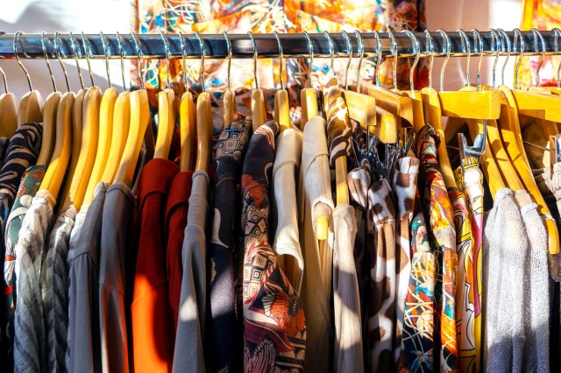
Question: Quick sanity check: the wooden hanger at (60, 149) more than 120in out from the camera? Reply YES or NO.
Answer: NO

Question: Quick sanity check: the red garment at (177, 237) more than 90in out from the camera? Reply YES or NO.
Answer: NO

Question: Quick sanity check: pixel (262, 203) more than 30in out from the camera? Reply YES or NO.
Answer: YES

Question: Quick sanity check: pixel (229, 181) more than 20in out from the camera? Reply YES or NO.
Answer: YES

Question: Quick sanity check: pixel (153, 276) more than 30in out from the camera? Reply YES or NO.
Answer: YES

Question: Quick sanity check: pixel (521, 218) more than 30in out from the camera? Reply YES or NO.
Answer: YES

